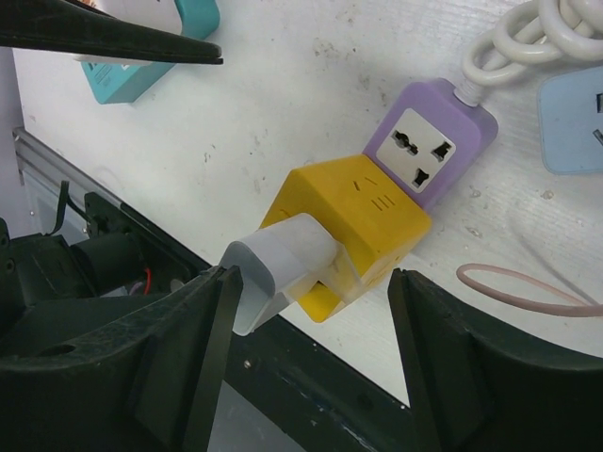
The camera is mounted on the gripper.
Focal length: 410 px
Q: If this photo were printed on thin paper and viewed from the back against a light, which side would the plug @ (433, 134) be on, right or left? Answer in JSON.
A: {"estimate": "left"}
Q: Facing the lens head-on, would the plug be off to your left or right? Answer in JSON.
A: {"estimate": "left"}
